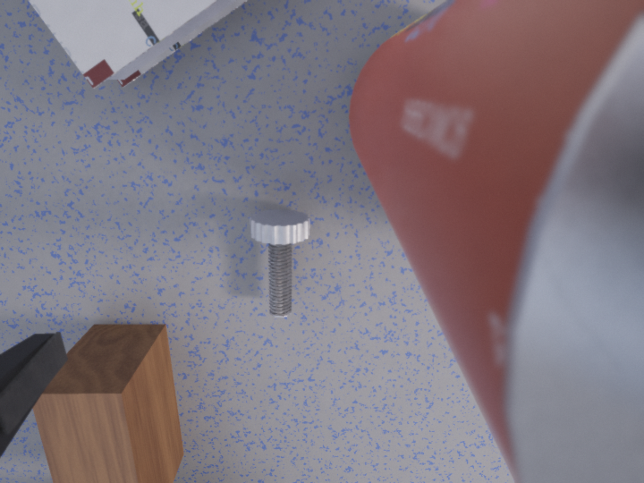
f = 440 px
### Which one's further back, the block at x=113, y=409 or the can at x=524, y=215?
block

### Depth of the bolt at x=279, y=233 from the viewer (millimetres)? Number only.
135

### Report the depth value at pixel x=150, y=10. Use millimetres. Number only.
114

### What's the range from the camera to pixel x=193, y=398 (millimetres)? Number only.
179

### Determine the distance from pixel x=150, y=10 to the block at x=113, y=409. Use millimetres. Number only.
112

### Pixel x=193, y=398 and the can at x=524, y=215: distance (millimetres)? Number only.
183

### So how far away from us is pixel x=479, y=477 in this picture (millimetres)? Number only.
193

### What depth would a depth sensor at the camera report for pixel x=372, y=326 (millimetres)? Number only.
168

